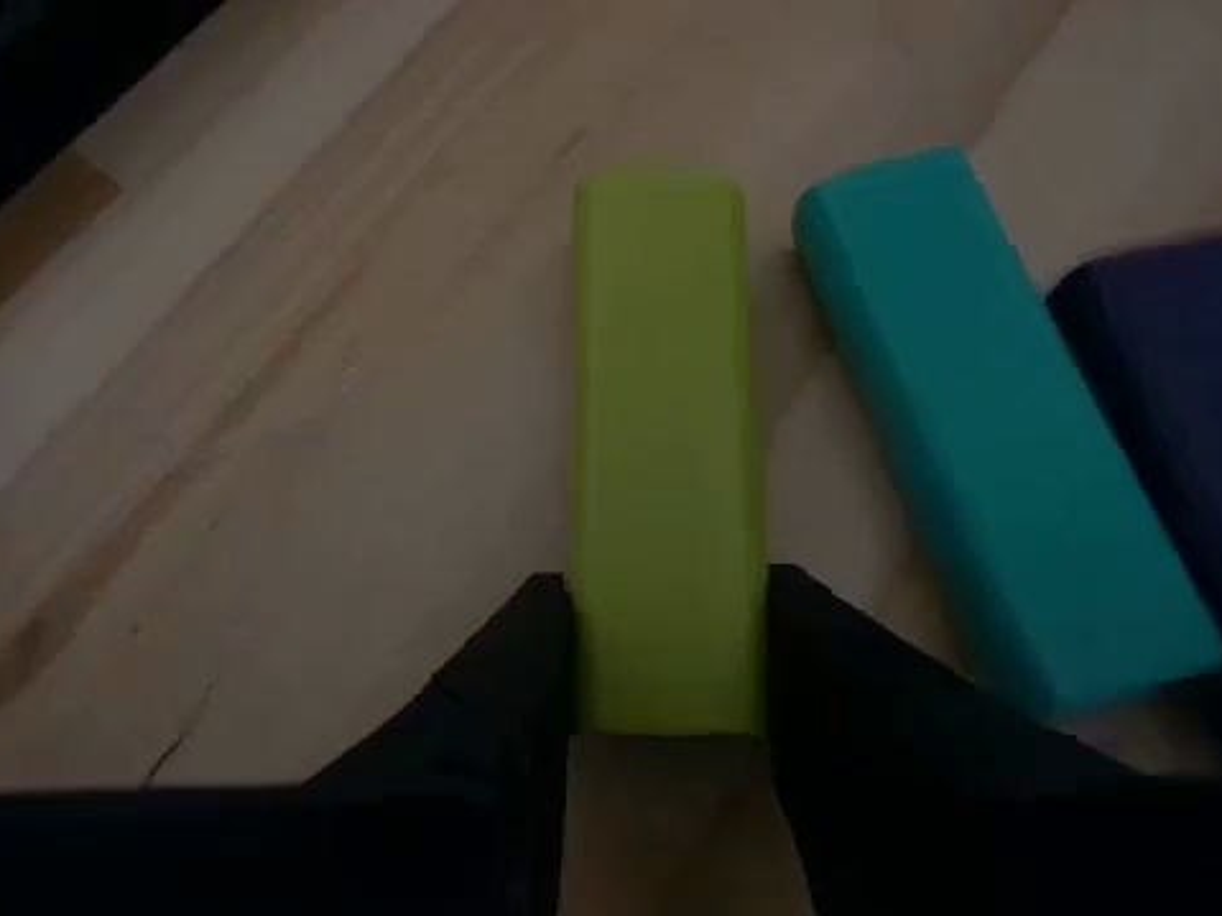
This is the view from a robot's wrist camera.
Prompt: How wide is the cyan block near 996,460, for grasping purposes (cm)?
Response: 2.4 centimeters

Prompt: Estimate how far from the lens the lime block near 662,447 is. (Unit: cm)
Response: 9.9 centimeters

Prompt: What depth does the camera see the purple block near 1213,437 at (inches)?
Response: 3.7 inches

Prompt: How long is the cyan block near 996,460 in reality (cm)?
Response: 7.0 centimeters

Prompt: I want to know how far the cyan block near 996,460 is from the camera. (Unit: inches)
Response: 3.7 inches

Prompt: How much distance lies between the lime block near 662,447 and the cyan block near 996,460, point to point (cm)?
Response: 3.8 centimeters

